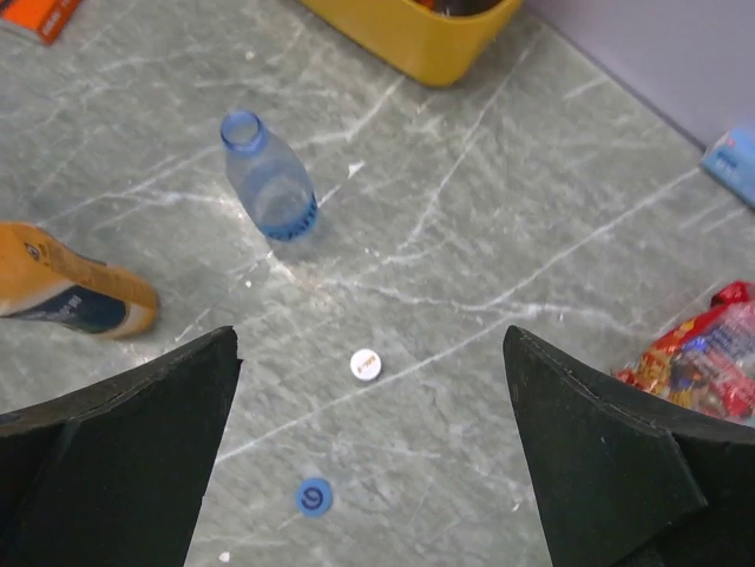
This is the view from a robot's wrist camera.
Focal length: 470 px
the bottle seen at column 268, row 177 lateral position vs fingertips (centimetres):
8.6 left
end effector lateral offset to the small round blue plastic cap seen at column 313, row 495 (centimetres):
6.1 left
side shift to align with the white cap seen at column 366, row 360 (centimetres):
1.5 left
